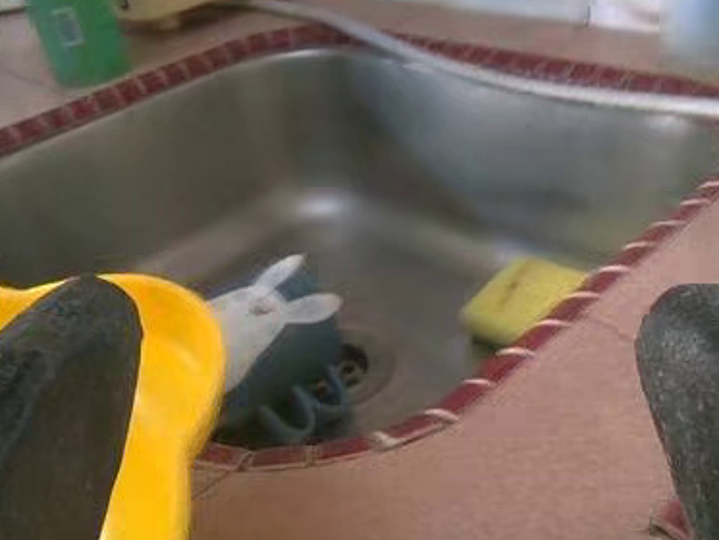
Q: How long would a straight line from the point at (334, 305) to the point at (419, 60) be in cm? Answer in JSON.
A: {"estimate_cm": 18.0}
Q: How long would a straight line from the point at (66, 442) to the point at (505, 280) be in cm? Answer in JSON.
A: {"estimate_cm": 46.1}
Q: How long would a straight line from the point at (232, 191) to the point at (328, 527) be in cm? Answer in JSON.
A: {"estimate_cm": 46.6}
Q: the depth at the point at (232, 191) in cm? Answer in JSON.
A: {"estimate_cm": 64.2}
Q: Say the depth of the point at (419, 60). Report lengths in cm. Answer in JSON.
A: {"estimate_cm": 52.9}
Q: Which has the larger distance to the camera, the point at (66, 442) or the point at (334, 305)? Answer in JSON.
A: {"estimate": "point at (334, 305)"}
